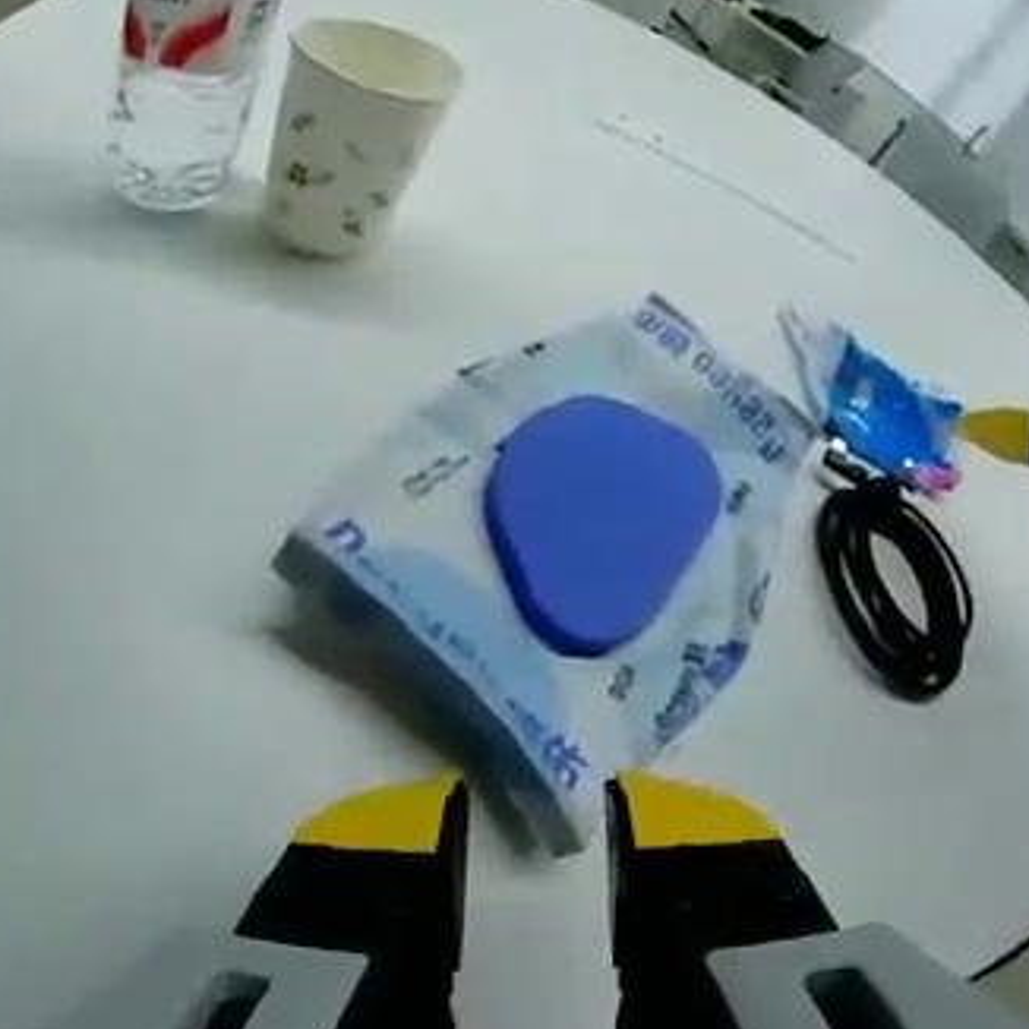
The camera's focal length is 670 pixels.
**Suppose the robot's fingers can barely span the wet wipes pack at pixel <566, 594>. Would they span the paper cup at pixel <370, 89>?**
yes

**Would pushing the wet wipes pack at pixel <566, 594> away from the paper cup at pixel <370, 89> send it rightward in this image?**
yes

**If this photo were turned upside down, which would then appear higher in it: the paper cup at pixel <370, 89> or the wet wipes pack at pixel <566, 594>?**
the wet wipes pack

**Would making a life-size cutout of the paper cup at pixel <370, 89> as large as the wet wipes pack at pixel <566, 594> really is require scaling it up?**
yes

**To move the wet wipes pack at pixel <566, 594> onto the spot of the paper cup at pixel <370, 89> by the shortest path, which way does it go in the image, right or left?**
left

